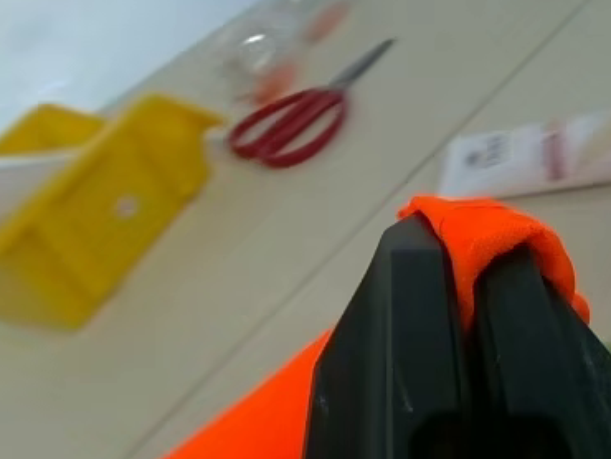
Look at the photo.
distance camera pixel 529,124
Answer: 36.6cm
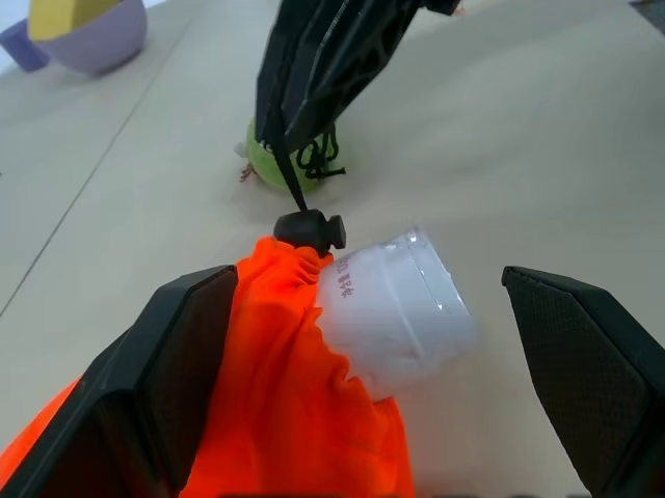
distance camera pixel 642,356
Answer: 6.1cm
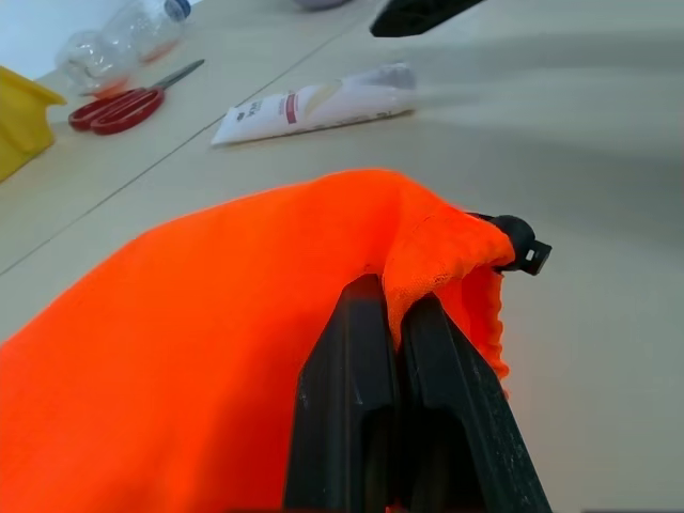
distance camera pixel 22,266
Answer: 25.7cm
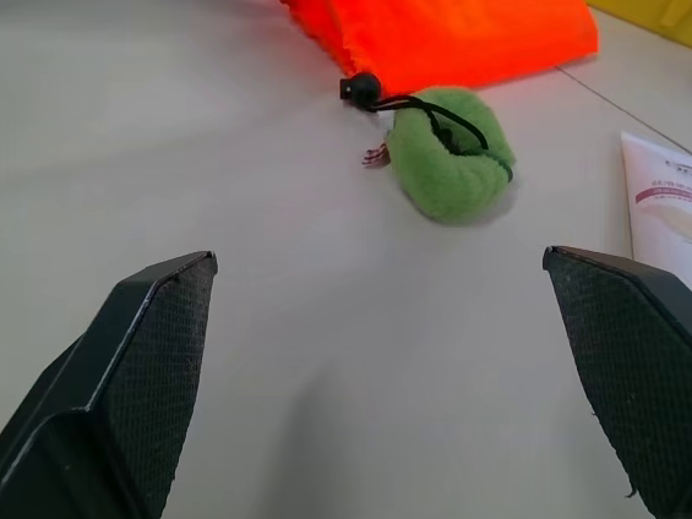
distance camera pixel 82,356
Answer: 6.1cm
